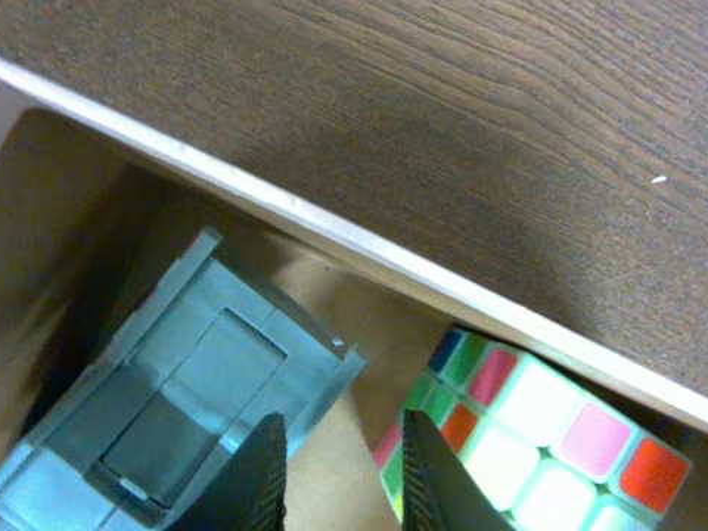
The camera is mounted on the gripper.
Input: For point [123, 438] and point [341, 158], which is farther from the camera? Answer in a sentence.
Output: Point [341, 158], it's more distant.
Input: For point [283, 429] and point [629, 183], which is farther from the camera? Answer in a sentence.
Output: Point [629, 183], it's more distant.
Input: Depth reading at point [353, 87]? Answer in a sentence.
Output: Point [353, 87] sits about 0.177 m away.
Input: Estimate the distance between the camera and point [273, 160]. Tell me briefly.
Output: About 0.173 m from the camera.
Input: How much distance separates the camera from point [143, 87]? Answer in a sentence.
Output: I'd say 0.167 m.
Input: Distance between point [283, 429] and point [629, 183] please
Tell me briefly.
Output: roughly 0.169 m
